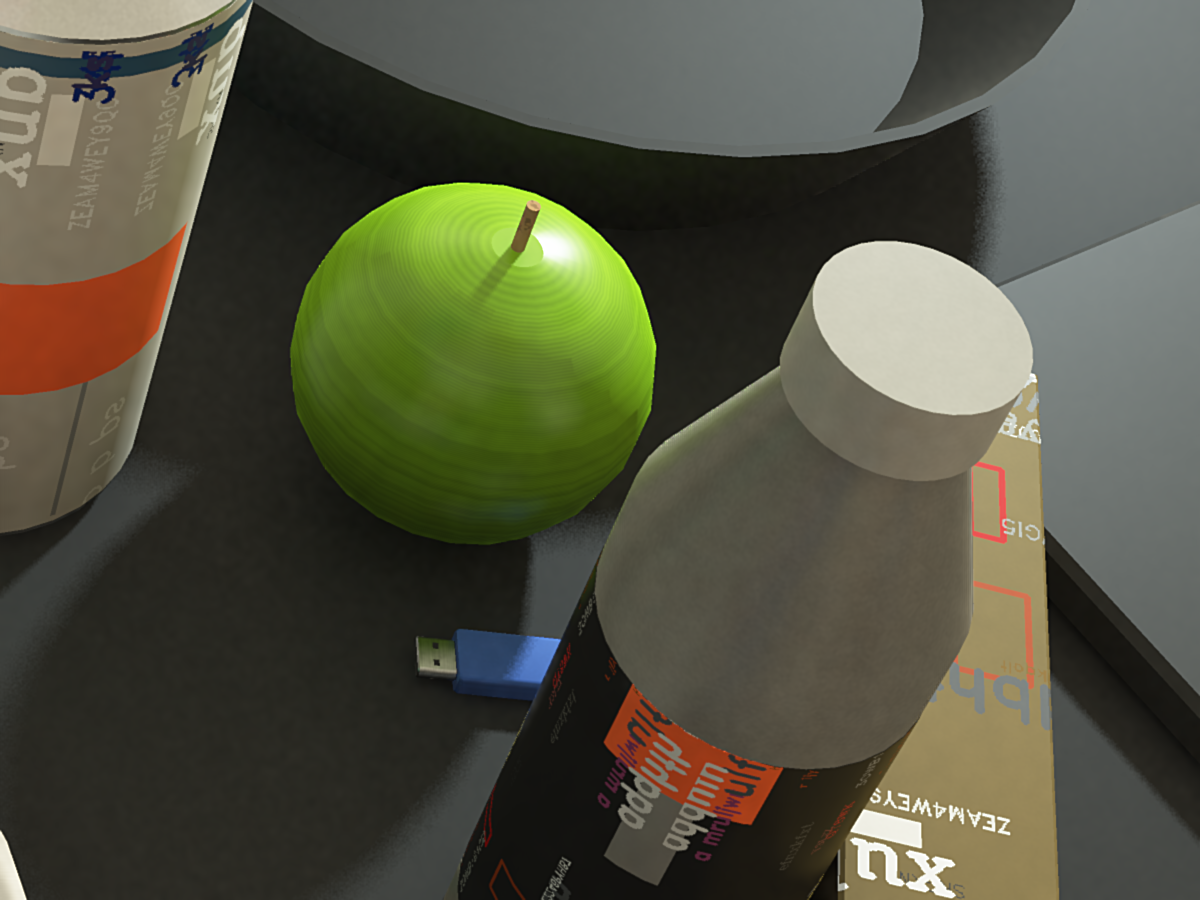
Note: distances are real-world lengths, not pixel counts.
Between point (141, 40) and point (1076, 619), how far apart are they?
228mm

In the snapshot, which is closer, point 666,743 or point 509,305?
point 666,743

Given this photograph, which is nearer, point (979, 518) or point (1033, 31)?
point (979, 518)

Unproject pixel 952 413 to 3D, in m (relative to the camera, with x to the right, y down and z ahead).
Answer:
(0.044, -0.005, 0.384)

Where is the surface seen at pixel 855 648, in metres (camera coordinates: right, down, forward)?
(0.034, 0.026, 0.407)

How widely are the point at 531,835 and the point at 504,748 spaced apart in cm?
7.2

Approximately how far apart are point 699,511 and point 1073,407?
21.5 centimetres

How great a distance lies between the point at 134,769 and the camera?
0.502m

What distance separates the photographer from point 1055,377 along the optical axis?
2.007 ft

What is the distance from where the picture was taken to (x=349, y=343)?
1.699 feet

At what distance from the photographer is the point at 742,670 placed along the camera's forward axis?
1.339 feet

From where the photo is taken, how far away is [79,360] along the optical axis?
493 millimetres

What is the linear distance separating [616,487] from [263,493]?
0.068 metres

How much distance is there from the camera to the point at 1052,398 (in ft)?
1.993

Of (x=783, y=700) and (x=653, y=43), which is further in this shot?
(x=653, y=43)

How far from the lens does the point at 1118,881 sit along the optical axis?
0.547m

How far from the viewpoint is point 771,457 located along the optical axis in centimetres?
40.1
